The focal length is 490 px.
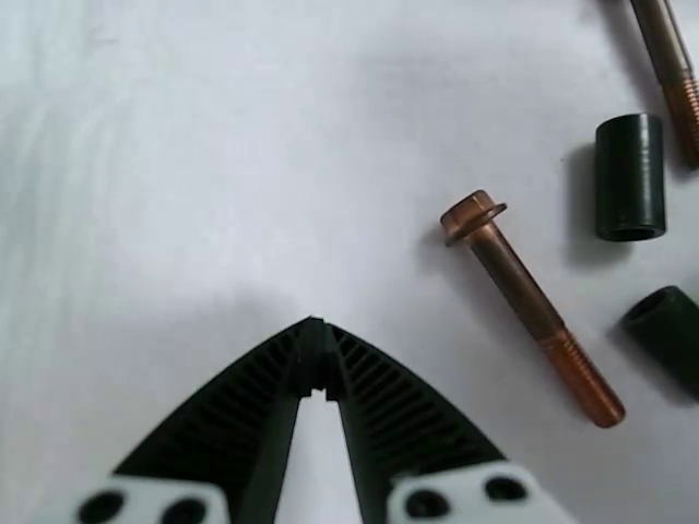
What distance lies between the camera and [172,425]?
0.301 ft

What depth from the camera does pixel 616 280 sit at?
0.489 ft

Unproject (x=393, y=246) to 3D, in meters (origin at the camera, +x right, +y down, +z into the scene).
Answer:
(0.014, -0.005, 0.154)

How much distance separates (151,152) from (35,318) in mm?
63

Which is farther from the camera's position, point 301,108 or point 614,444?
point 301,108

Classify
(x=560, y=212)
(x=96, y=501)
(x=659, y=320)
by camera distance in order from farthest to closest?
(x=560, y=212) → (x=659, y=320) → (x=96, y=501)

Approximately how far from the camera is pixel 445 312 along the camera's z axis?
149 mm

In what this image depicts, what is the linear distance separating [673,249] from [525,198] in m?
0.05

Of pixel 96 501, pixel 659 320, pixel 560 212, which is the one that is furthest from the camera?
pixel 560 212

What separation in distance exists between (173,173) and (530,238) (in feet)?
0.38

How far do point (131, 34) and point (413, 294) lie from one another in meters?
0.13

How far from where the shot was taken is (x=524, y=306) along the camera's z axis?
13.9cm

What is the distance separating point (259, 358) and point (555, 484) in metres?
0.09

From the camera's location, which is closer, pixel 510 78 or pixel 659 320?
pixel 659 320

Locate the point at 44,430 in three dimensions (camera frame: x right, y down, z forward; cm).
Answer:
(-9.0, 5.0, 14.5)

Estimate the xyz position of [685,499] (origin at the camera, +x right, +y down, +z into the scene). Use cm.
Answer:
(9.3, 6.6, 13.5)

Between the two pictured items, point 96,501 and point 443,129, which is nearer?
point 96,501

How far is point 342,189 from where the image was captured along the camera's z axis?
159mm

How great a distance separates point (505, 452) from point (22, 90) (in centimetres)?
19.7

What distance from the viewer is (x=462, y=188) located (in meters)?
0.16

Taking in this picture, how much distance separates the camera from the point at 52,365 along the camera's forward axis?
150 millimetres

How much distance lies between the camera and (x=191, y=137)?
0.541ft

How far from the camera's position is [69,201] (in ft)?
0.53
